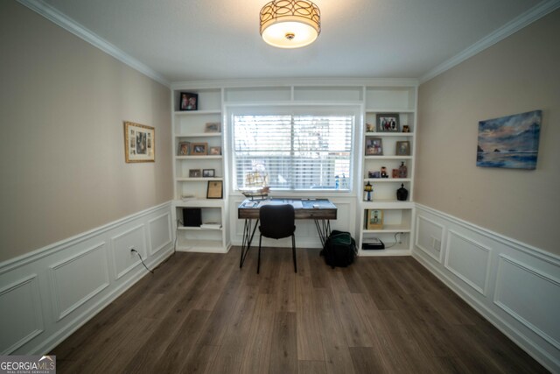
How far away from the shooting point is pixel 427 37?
2.03 metres

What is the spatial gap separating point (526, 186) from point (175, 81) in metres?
4.06

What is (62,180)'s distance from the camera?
5.77 ft

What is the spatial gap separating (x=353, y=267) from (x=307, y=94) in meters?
2.57

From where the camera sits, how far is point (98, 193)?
6.85 ft

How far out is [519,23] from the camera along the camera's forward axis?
5.74ft

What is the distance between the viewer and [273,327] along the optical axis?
1905 mm

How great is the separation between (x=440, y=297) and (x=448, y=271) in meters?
0.38

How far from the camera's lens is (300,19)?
1.33 meters

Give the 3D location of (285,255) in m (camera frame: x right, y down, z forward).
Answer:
(0.09, 1.03, 3.31)

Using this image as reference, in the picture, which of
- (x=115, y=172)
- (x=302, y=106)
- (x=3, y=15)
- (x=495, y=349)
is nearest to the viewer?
(x=3, y=15)

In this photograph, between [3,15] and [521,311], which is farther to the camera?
[521,311]

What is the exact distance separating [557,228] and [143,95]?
402 cm

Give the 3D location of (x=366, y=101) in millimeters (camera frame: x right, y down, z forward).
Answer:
(1272, -1265, 3254)

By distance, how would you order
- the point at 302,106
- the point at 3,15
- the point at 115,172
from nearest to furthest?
the point at 3,15 → the point at 115,172 → the point at 302,106

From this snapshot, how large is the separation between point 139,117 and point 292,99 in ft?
6.56

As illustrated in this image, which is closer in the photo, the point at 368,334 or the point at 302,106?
the point at 368,334

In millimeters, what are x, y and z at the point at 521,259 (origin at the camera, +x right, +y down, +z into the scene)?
(1924, 580, 1760)

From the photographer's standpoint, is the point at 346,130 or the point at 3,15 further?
the point at 346,130

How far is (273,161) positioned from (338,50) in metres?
1.77

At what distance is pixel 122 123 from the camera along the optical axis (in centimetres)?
237

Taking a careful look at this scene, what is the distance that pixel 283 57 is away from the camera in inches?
97.1

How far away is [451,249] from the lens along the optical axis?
2500mm
